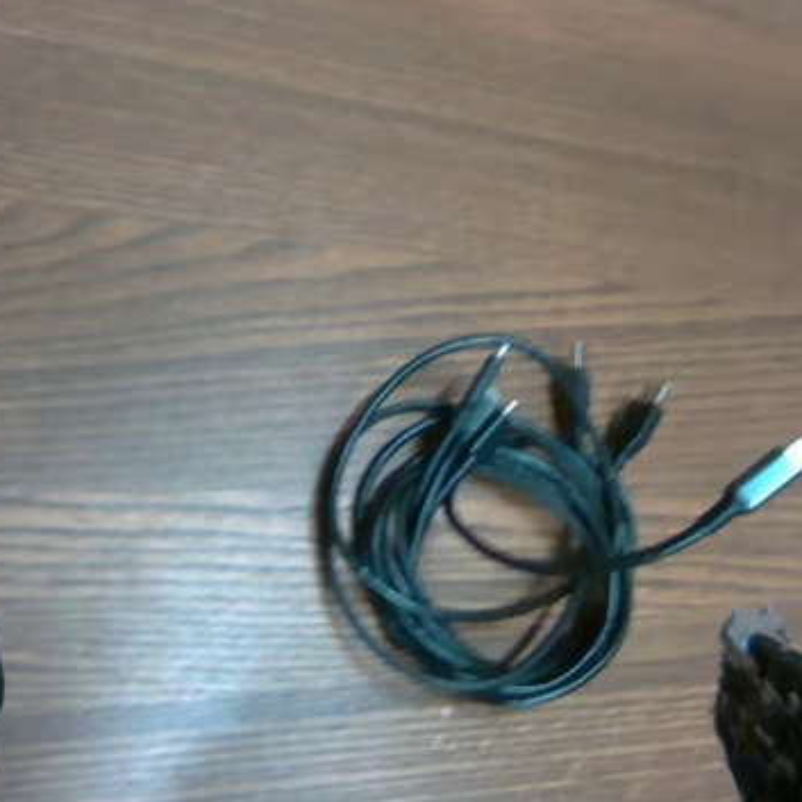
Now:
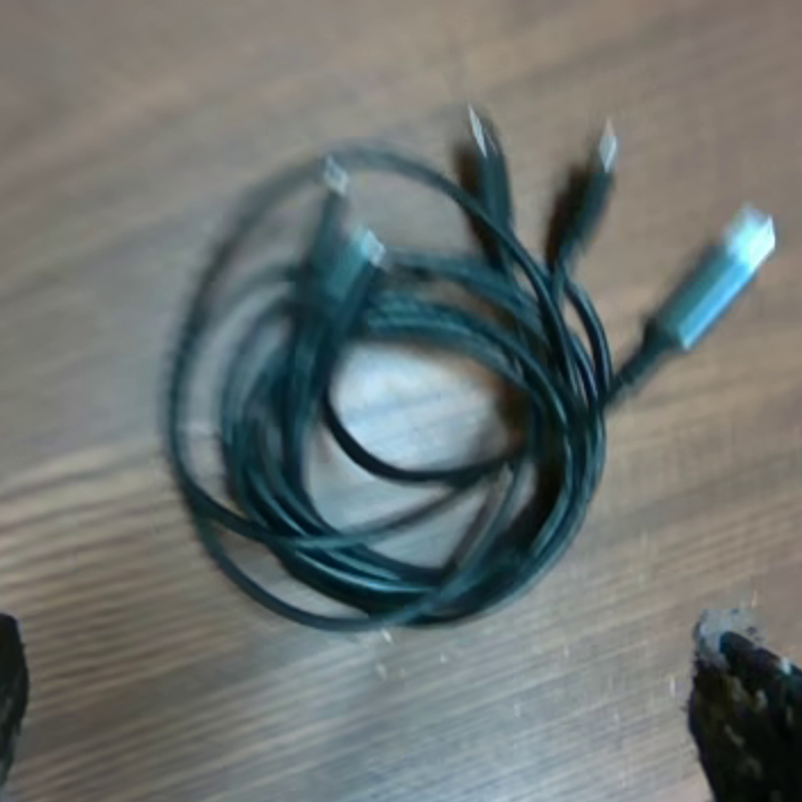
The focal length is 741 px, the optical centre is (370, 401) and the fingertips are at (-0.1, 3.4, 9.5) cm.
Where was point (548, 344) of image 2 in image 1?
[604, 514]
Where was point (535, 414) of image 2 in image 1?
[587, 562]
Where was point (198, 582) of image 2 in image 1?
[313, 621]
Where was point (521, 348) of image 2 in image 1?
[588, 510]
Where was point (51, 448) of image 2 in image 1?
[221, 480]
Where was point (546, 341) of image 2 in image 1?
[603, 512]
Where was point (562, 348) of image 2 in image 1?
[614, 519]
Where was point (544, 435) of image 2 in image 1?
[592, 580]
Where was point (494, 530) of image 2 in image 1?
[544, 646]
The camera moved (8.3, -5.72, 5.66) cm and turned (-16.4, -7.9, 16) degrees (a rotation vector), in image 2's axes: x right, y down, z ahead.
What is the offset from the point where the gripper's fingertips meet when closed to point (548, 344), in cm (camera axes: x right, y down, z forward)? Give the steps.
Same point in image 1: (604, 514)
Lens distortion: small
Corrected for the turn = (604, 514) rotated by (16.4, 7.9, -16) degrees = (718, 214)
Shift in x = 718 - 548 = 170 px
Pixels from centre = 718 - 370 = 348 px
Depth = (focal length × move right - pixels from centre × move ahead) / shift = (741 × 8.3 - 348 × 5.66) / 170 = (6150.3 - 1969.68) / 170 = 4180.62 / 170 = 24.6 cm
Right of the camera = (x - centre x) × depth / focal length = (548 - 370) × 24.6 / 741 = 5.9 cm
Down from the camera = (y - centre y) × depth / focal length = (344 - 401) × 24.6 / 741 = -1.9 cm
From the fingertips = (right, down, depth) - fingertips = (5.9, -1.9, 24.6) - (-0.1, 3.4, 9.5) = (6.0, -5.3, 15.1) cm
Is that point where the fingertips would close? no
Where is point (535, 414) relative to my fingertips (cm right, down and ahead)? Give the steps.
Same point in image 1: (587, 562)
Lens distortion: small
Corrected for the turn = (587, 562) rotated by (16.4, 7.9, -16) degrees = (708, 269)
Shift in x = 708 - 535 = 173 px
Pixels from centre = 708 - 370 = 338 px
Depth = (focal length × move right - pixels from centre × move ahead) / shift = (741 × 8.3 - 338 × 5.66) / 173 = (6150.3 - 1913.08) / 173 = 4237.22 / 173 = 24.5 cm
Right of the camera = (x - centre x) × depth / focal length = (535 - 370) × 24.5 / 741 = 5.5 cm
Down from the camera = (y - centre y) × depth / focal length = (414 - 401) × 24.5 / 741 = 0.4 cm
From the fingertips = (right, down, depth) - fingertips = (5.5, 0.4, 24.5) - (-0.1, 3.4, 9.5) = (5.6, -3.0, 15.0) cm
Is that point where the fingertips would close? no
